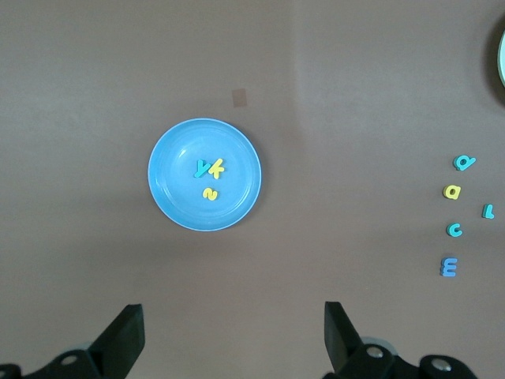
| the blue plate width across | 198 mm |
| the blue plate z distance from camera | 554 mm |
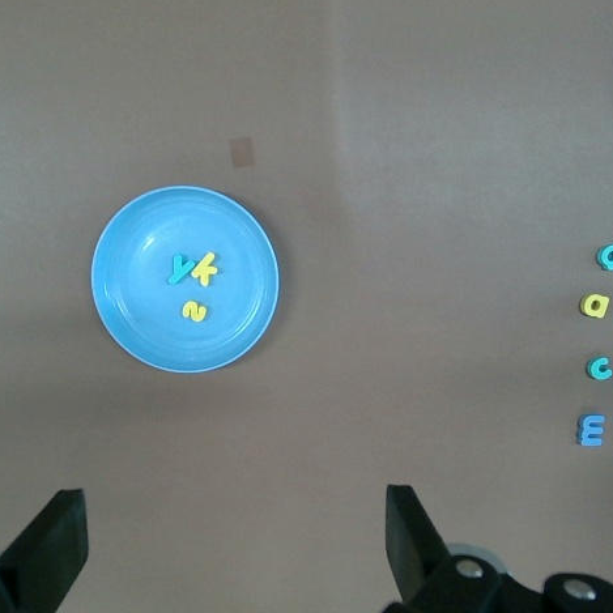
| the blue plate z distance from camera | 553 mm |
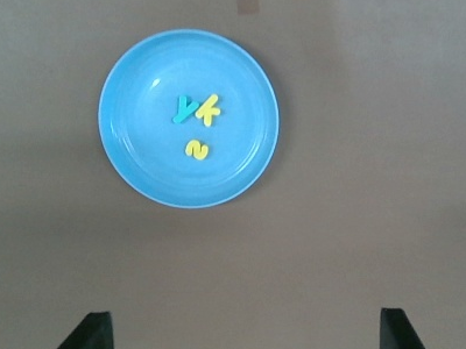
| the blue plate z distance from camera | 514 mm |
